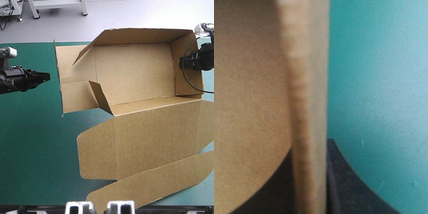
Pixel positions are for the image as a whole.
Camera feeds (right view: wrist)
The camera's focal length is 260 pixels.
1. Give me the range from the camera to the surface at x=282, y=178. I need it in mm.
It's roughly 86 millimetres from the lens.
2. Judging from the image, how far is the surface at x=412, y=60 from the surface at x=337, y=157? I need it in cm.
roughly 29.8 centimetres
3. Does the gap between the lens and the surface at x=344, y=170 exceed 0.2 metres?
Nope.
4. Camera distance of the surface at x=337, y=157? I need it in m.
Roughly 0.101 metres from the viewpoint.
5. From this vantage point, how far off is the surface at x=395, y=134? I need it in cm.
I'd estimate 34.8 centimetres.
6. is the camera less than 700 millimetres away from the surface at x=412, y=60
Yep.
